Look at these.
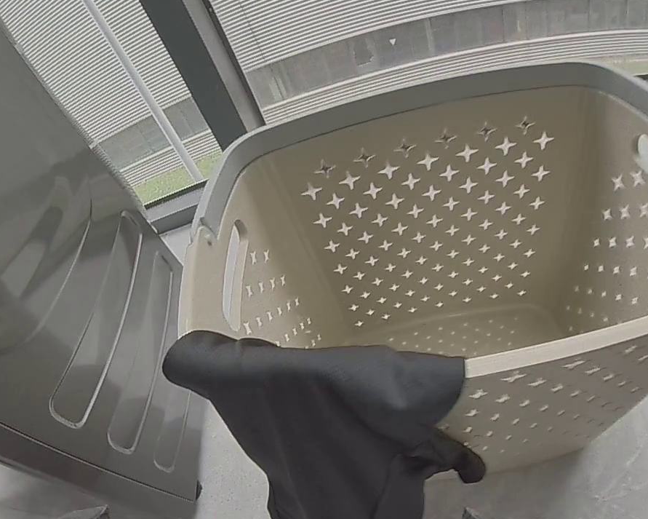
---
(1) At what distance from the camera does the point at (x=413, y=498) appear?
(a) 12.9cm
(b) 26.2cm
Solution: (b)
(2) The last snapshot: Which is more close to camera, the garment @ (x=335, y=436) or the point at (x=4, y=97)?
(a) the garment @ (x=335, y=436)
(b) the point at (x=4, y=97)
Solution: (a)
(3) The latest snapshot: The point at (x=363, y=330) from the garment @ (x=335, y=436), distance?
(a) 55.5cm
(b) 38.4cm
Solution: (b)
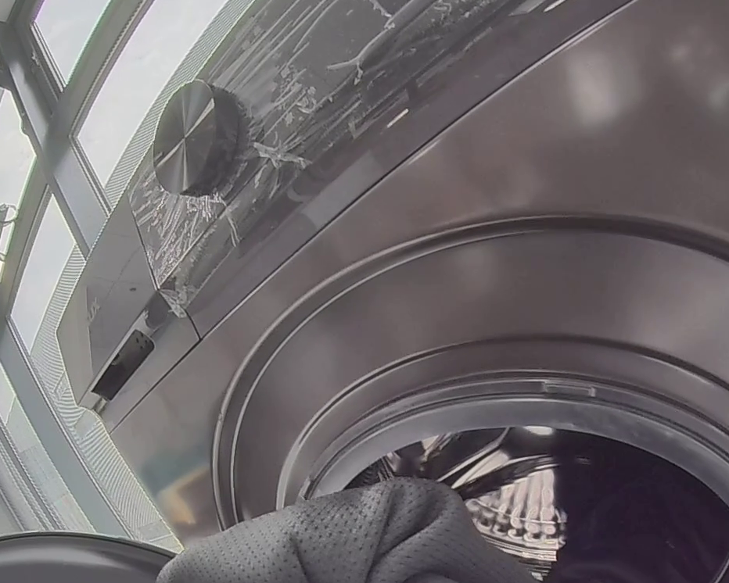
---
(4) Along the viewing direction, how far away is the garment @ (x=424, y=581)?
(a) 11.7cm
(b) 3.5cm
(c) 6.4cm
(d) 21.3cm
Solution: (c)
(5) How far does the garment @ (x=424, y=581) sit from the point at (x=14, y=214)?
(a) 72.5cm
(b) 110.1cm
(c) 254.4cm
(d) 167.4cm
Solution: (c)
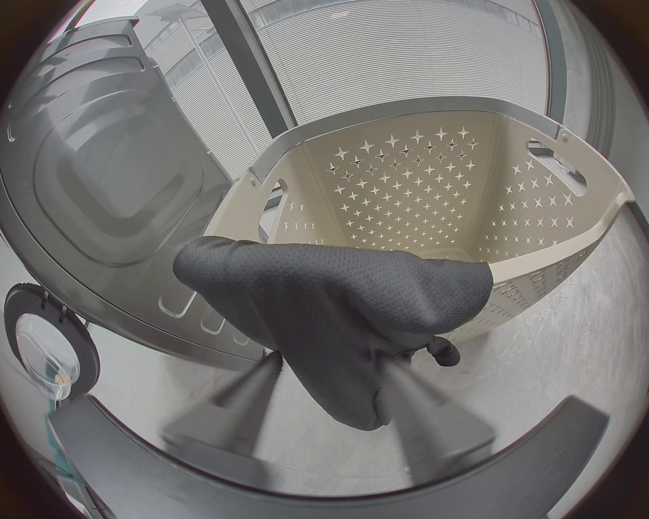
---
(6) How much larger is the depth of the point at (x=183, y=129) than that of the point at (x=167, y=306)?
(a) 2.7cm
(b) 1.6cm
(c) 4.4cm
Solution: (c)
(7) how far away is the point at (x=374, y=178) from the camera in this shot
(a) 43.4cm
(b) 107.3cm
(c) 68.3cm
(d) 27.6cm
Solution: (d)
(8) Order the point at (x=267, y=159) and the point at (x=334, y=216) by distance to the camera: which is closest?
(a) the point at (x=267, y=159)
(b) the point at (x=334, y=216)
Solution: (a)
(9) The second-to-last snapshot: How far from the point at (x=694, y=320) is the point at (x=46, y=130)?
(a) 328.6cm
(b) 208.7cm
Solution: (b)
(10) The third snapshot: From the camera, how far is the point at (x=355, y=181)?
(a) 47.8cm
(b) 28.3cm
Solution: (b)
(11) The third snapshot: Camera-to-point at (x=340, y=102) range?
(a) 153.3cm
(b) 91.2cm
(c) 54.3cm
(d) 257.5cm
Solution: (c)
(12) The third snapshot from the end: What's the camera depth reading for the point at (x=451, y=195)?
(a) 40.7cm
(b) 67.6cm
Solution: (a)
